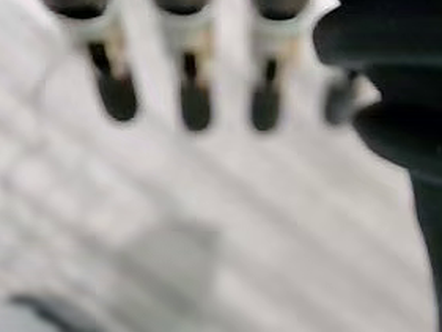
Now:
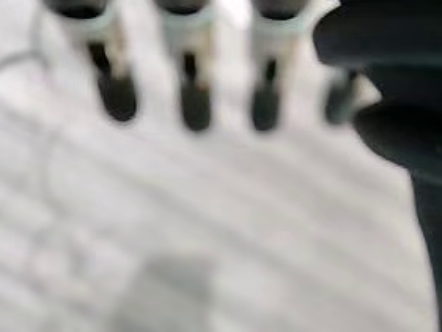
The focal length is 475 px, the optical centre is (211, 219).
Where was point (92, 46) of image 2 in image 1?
on the gripper
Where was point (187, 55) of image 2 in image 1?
on the gripper
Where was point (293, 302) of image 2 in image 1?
[300, 265]
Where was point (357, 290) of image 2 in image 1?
[368, 263]
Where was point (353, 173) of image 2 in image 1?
hidden
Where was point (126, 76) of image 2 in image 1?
on the gripper
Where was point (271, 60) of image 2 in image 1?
on the gripper
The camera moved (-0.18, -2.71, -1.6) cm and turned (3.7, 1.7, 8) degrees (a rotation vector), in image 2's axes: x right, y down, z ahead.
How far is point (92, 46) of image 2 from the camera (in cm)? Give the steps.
In image 1: it moves with the camera, so can't triangulate
Estimated depth ~ 14.0 cm
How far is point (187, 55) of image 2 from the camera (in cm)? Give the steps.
In image 1: it moves with the camera, so can't triangulate
Estimated depth ~ 17.3 cm
